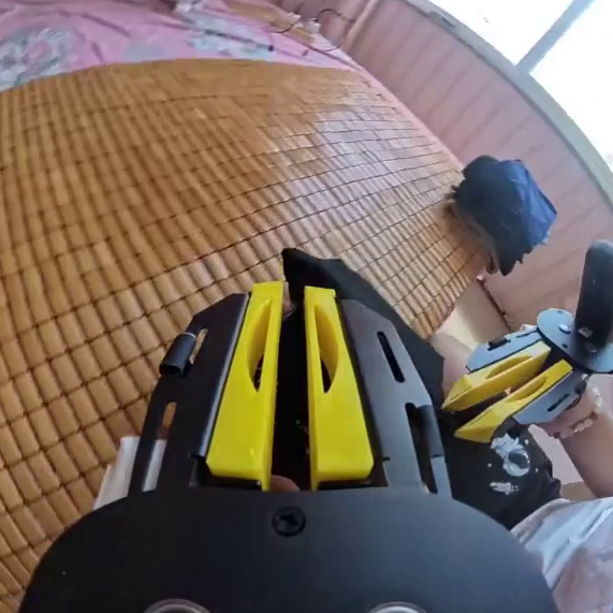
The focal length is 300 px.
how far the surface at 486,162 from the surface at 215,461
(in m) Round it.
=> 0.82 meters
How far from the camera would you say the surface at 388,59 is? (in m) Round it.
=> 1.26 meters
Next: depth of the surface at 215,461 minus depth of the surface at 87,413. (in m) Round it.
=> -0.17 meters
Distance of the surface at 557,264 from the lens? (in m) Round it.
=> 1.26 meters
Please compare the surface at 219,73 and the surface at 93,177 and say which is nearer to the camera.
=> the surface at 93,177
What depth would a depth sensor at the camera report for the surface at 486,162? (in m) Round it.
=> 0.62 meters
